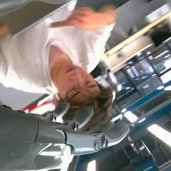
Q1. From where this photo was taken, how far away is the person at (42, 57)?
(A) 0.6 m (B) 1.0 m
A1. A

Q2. What depth would a depth sensor at the camera report for point (131, 80)?
(A) 2.7 m (B) 5.4 m (C) 0.7 m (D) 1.3 m
A2. B

Q3. Please identify which of point (158, 65) and point (29, 39) is nearest the camera.
(A) point (29, 39) (B) point (158, 65)
A3. A

Q4. Is point (157, 73) out past 9 m from the camera?
(A) Yes (B) No
A4. B

Q5. From the camera, how far is point (43, 31)?
(A) 0.6 m (B) 0.4 m
A5. A

Q6. How much distance lies between point (125, 82) and the person at (42, 57), point to point?
(A) 2.4 m (B) 11.1 m (C) 5.1 m
A6. C

Q7. Compared to point (164, 39), how much farther from the lens is point (125, 82)?
(A) 2.8 m (B) 2.0 m
A7. A

